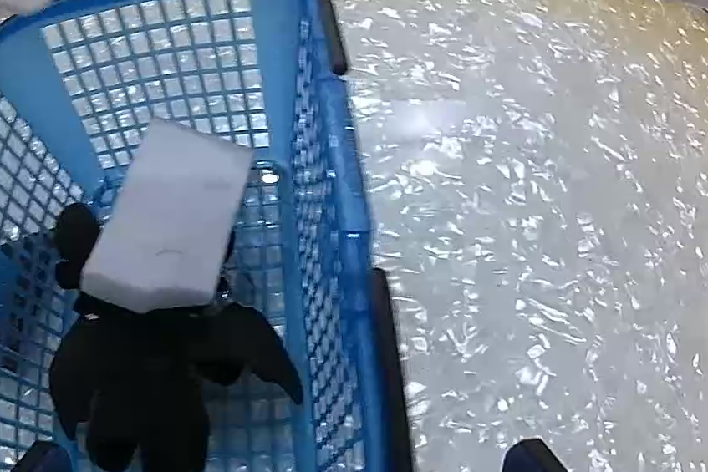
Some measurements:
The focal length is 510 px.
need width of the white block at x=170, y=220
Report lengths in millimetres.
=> ~51 millimetres
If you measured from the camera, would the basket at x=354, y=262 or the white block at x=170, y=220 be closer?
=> the basket
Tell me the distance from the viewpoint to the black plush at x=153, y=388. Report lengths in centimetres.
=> ~21.5 centimetres
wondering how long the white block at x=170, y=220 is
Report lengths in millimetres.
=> ~84 millimetres
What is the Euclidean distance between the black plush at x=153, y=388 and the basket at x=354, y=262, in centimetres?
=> ~11.7 centimetres
